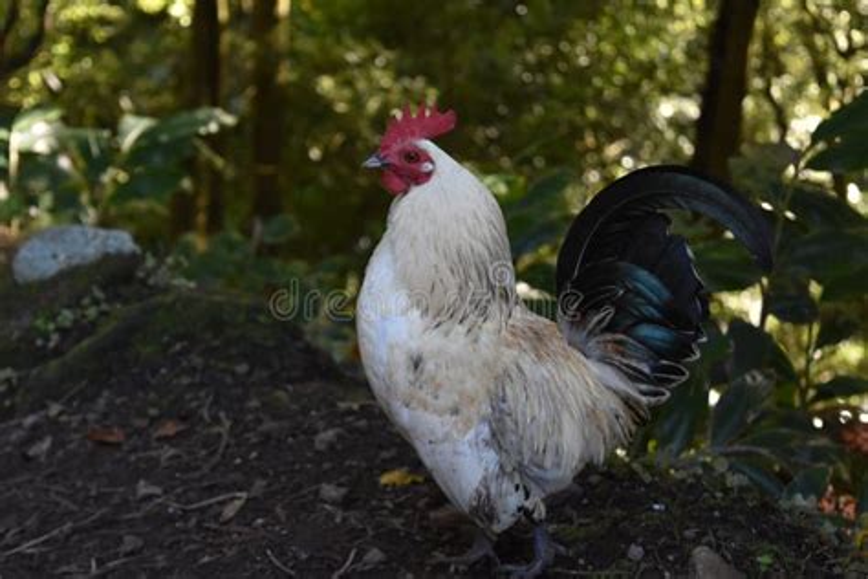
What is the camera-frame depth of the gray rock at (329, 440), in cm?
417.0
